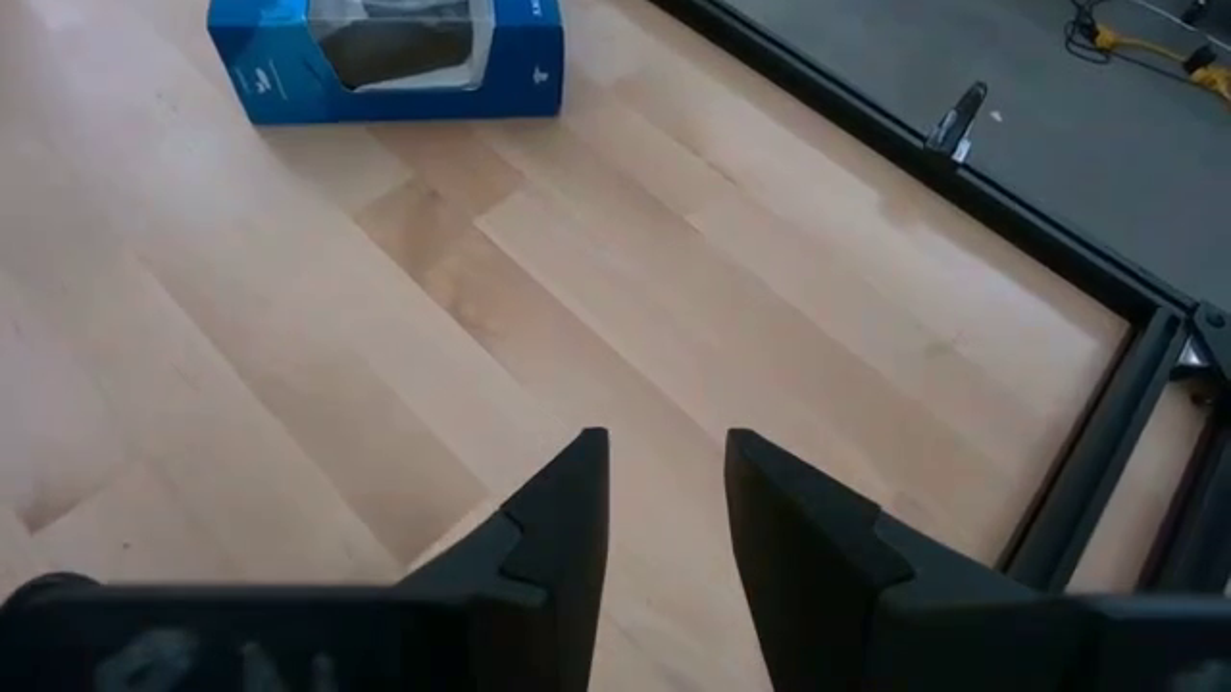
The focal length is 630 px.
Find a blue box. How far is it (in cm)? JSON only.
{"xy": [335, 60], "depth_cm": 34.8}
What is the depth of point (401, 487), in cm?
28.1
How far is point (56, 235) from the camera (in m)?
0.324
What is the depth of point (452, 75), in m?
0.374
